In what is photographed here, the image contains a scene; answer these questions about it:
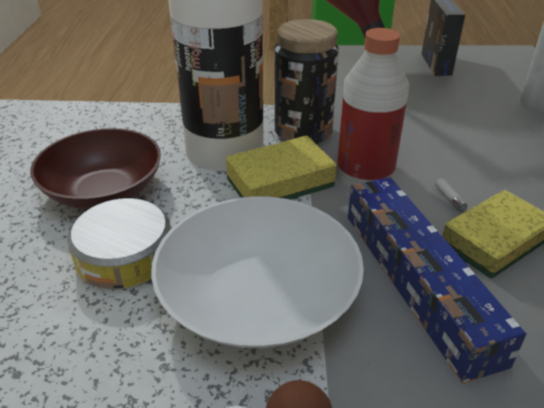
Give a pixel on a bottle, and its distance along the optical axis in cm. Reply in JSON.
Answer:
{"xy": [372, 111], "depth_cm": 50.5}

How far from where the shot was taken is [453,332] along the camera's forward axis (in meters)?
0.38

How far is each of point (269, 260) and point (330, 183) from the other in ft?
0.42

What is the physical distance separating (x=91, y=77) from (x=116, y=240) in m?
2.01

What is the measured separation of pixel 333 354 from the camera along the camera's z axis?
404 mm

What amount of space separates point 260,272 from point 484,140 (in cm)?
33.6

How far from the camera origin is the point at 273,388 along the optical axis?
382 millimetres

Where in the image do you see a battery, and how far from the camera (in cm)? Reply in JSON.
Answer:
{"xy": [451, 195], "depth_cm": 54.1}

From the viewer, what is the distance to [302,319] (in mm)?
423

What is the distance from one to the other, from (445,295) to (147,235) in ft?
0.78

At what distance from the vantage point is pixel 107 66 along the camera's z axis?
237.0 centimetres

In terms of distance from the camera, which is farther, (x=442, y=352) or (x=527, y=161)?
(x=527, y=161)

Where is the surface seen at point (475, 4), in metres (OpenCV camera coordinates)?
(1.109, -1.086, 3.007)

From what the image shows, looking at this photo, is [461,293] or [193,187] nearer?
[461,293]

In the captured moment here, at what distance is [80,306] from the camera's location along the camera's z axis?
1.445ft

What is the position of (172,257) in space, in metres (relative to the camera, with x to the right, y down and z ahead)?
(-0.080, 0.043, 0.447)

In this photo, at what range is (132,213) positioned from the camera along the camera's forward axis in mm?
477

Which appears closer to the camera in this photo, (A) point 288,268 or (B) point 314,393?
(B) point 314,393

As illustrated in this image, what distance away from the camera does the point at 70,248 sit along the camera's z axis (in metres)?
0.45
